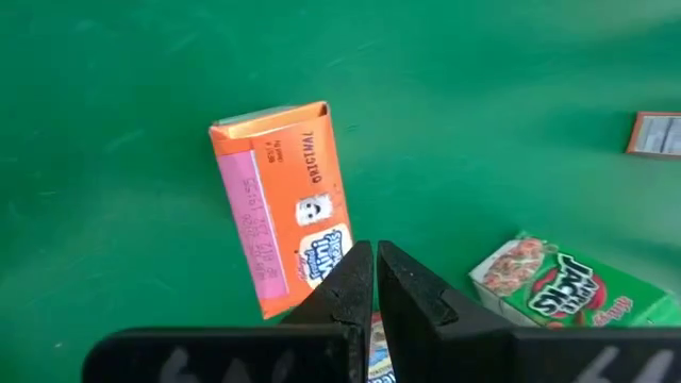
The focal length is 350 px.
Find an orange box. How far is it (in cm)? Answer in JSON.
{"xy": [272, 143], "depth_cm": 11.3}
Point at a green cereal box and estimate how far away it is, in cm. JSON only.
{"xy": [549, 287], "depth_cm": 26.8}
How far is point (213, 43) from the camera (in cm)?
20.5
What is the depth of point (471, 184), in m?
0.30
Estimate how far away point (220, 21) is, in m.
0.20
